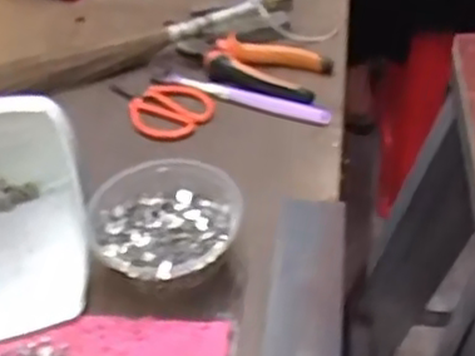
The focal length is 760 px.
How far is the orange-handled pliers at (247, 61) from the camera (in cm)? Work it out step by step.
Opposite edges: (187, 41), (325, 74)
True size across the view ≈ 13.7 cm
Apparent size = √((325 − 187)² + (74 − 41)²) = 142 px
Depth = focal length × true size ÷ apparent size = 760 × 13.7 ÷ 142 = 73.3 cm
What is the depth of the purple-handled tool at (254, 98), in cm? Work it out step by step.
Opposite edges: (157, 78), (331, 119)
True size across the view ≈ 16.5 cm
Apparent size = √((331 − 157)² + (119 − 78)²) = 179 px
Depth = focal length × true size ÷ apparent size = 760 × 16.5 ÷ 179 = 70.1 cm
